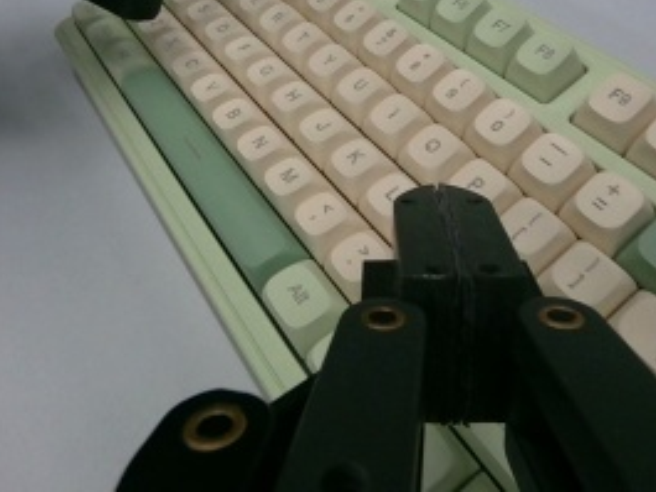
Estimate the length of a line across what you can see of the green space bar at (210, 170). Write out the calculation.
Real size ~ 1.7 cm
Edges: (186, 187), (232, 156)
Apparent size = sqrt((232 - 186)**2 + (187 - 156)**2) = 55 px
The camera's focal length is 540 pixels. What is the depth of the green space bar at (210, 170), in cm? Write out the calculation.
Distance = focal length * real size / apparent size = 540 * 1.7 / 55 = 16.7 cm
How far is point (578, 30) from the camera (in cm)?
22.4
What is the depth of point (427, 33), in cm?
19.2
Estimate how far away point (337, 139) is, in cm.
16.9
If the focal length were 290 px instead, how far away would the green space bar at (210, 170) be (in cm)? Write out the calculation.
Distance = focal length * real size / apparent size = 290 * 1.7 / 55 = 9.0 cm
